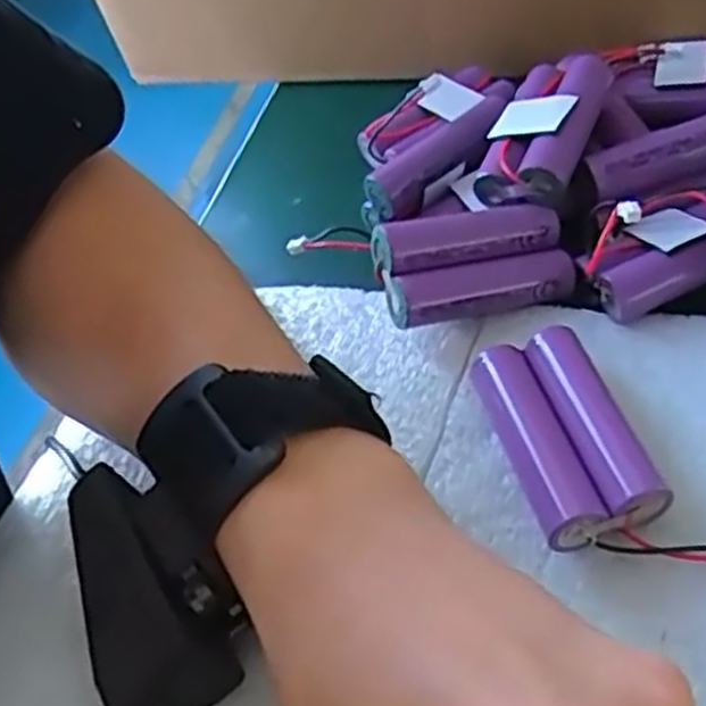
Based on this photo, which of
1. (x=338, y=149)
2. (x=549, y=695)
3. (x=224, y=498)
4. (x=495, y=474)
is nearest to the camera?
(x=549, y=695)

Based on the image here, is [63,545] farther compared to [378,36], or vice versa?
[378,36]

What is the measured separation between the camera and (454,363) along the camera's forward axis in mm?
285

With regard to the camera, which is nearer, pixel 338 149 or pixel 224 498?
pixel 224 498

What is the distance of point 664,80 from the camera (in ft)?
1.117

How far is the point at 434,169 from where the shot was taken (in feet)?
1.076

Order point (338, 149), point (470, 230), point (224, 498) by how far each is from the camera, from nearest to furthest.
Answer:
point (224, 498), point (470, 230), point (338, 149)

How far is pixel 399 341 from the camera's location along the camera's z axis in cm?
29.6

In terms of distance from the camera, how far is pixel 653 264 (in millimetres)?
278

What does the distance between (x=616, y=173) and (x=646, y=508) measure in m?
0.128

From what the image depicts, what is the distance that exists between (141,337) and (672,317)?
169 mm

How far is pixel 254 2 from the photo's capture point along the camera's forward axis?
0.399m

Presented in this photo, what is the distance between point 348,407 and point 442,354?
0.073 metres

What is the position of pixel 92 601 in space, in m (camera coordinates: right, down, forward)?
(-0.066, 0.064, 0.230)

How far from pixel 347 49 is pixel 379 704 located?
1.068ft

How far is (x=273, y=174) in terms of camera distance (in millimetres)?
386

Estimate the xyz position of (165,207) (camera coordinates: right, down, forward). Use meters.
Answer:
(-0.064, -0.051, 0.305)

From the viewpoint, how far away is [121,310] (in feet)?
0.838

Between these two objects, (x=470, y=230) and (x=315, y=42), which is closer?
(x=470, y=230)

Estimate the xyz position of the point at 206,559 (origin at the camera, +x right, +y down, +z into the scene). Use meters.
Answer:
(-0.037, 0.052, 0.222)

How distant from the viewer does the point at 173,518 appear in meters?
0.225

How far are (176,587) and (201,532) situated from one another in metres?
0.015

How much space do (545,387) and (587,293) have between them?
53mm
